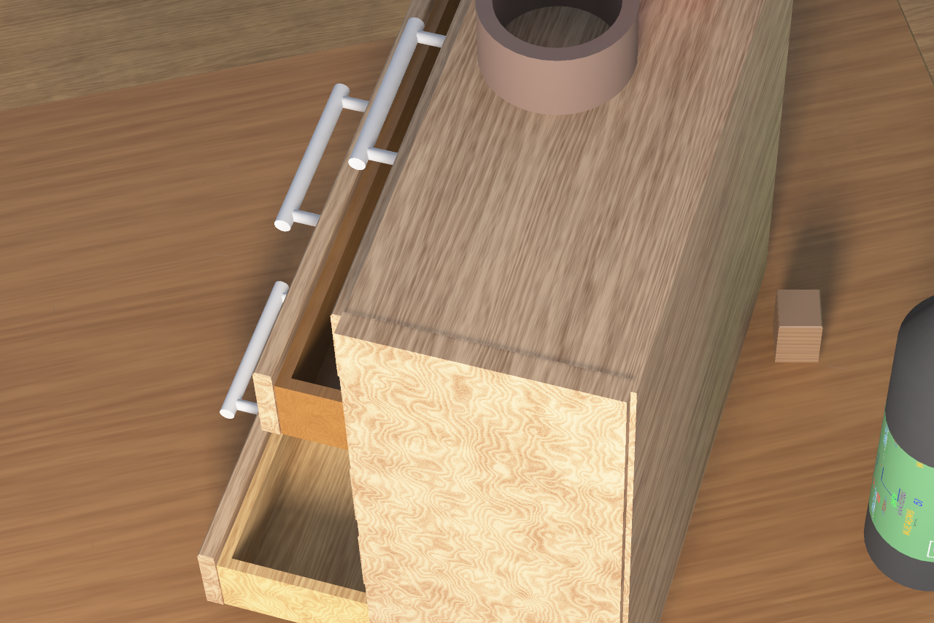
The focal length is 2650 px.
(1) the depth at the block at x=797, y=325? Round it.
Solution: 192 centimetres
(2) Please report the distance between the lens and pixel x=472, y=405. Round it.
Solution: 148 centimetres
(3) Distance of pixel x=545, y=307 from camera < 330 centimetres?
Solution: yes
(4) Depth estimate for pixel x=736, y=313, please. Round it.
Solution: 186 centimetres
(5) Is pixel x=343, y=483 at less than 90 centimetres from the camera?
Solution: no
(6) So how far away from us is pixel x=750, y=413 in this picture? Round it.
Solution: 193 centimetres
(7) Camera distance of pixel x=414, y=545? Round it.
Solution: 163 centimetres
